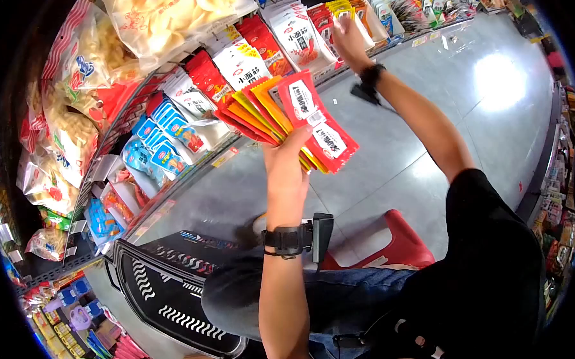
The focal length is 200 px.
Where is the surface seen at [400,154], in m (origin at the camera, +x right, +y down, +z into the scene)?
(0.442, -0.098, 0.676)

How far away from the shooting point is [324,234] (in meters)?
0.266

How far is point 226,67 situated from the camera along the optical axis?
41.1cm

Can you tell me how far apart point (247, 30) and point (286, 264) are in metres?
0.543

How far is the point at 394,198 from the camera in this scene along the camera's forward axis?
70.1 cm

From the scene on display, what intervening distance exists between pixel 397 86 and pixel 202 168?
0.583 meters

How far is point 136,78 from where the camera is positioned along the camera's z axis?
0.649 ft

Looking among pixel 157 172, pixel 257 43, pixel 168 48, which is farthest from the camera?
pixel 157 172

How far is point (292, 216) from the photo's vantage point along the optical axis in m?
0.254

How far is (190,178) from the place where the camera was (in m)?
0.605

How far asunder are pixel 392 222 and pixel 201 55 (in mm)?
798

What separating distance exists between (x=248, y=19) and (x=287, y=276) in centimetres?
58.2

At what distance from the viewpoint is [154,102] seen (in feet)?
1.390

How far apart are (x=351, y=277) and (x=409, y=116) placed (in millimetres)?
315

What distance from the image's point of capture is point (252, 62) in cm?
40.5

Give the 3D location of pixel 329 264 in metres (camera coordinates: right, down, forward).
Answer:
(0.138, 0.279, 0.591)

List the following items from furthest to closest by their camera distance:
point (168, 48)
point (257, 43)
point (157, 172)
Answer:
point (157, 172) > point (257, 43) > point (168, 48)

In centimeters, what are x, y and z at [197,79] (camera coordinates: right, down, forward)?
(-23.5, -25.9, 42.4)

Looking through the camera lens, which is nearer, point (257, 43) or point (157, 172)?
point (257, 43)

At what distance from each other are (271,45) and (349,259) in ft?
2.621

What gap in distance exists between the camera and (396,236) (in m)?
0.531

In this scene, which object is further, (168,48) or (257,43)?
(257,43)

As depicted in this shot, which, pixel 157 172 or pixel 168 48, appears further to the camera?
pixel 157 172
